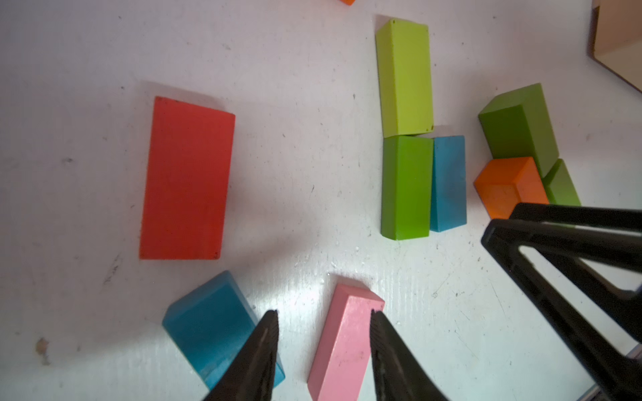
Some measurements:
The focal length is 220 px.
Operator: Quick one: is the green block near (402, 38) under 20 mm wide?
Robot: no
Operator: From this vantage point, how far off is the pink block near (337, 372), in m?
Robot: 0.128 m
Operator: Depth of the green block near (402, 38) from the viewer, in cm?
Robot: 12.9 cm
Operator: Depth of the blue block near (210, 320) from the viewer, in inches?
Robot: 3.9 in
